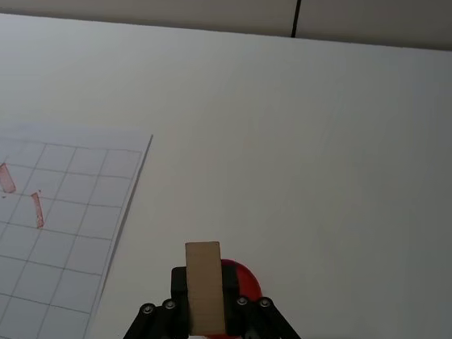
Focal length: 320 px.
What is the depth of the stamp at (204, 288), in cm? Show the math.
True span ~ 4.6 cm
Edges: (202, 242), (208, 335)
Span in pixels = sqrt((208 - 202)**2 + (335 - 242)**2) = 93 px
Depth = focal length * true span / span in pixels = 320 * 4.6 / 93 = 15.8 cm
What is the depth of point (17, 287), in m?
0.291
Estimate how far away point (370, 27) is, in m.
0.357
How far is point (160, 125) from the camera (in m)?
0.356
